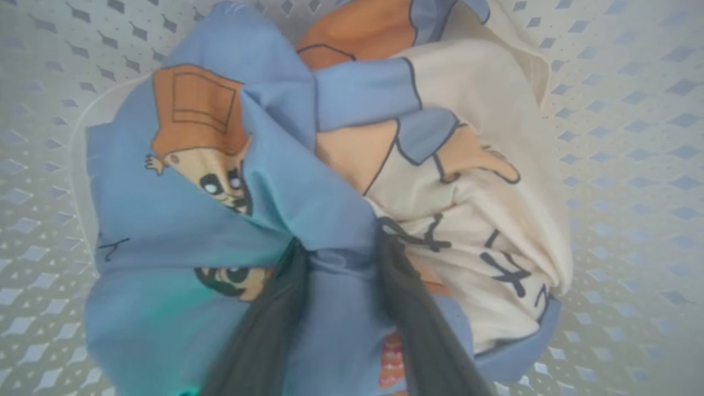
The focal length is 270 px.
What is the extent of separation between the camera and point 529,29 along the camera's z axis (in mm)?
163
